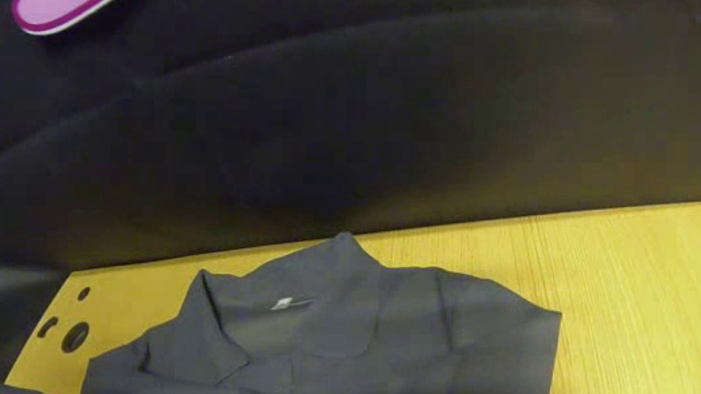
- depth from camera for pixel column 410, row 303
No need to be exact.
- around 0.33m
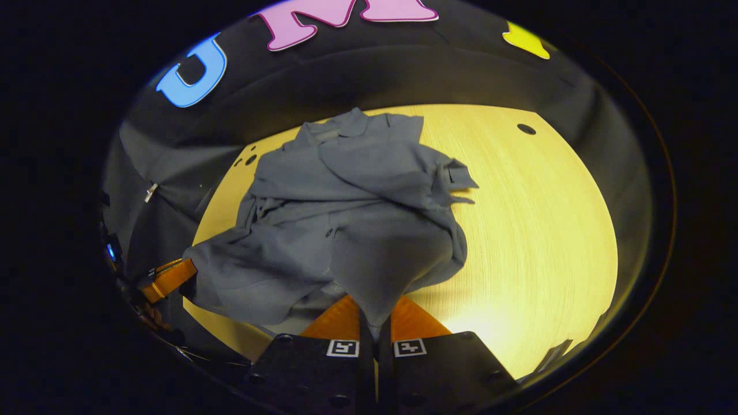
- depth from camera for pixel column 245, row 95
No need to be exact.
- around 0.32m
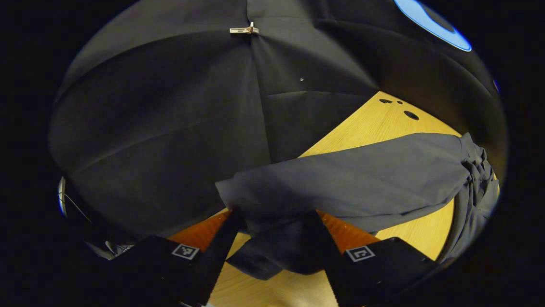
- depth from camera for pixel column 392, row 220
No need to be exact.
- around 0.13m
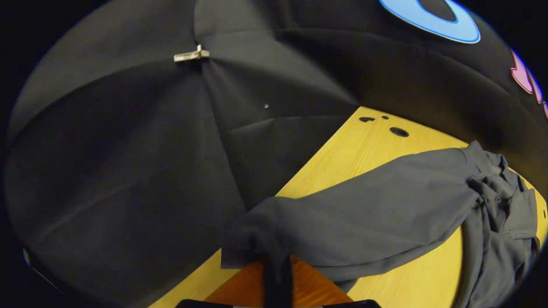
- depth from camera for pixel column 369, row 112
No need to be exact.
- around 0.54m
